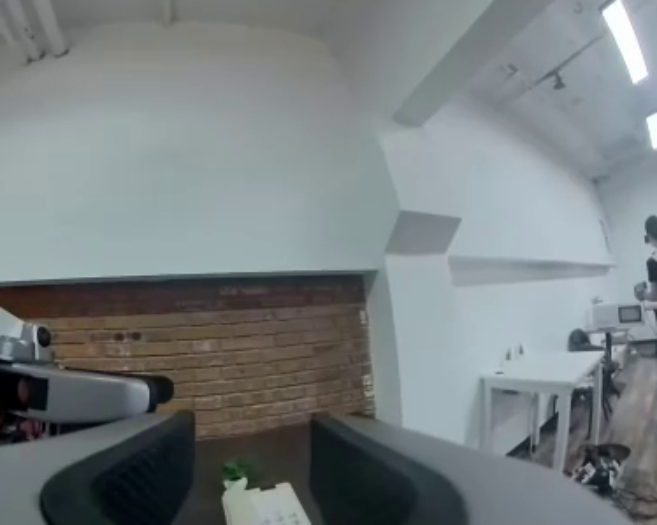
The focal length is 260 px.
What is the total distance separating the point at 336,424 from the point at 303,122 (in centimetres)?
145.7

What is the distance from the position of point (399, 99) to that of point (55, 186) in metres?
1.57

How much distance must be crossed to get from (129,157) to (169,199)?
10.97 inches

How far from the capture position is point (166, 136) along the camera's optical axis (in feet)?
3.16

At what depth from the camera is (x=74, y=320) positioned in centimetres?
72.0

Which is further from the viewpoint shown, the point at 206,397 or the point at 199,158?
the point at 199,158

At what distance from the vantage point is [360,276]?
137.0 cm

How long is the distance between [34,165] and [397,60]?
1723mm

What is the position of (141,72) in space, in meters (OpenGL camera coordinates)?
(-0.873, 1.018, -0.992)

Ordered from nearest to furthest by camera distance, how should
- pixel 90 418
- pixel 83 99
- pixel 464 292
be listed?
pixel 90 418, pixel 83 99, pixel 464 292

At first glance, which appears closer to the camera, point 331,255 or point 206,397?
point 206,397

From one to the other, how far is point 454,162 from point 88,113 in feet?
6.99

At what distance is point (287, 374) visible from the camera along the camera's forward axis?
1.07m

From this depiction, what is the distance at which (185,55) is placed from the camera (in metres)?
1.13

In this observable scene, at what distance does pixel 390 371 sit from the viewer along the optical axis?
1163 mm

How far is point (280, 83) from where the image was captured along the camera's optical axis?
133.5 cm

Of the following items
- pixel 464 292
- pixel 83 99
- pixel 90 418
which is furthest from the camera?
pixel 464 292

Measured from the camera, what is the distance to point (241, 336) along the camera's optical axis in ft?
3.38

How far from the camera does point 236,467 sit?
54.3 centimetres

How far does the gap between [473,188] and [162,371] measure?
2102 mm

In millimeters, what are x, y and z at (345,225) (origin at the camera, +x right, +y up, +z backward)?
(78, 167, -1239)

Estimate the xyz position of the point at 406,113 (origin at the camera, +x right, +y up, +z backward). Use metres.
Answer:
(0.410, 0.729, -1.276)

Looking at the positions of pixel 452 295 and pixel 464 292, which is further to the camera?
pixel 464 292
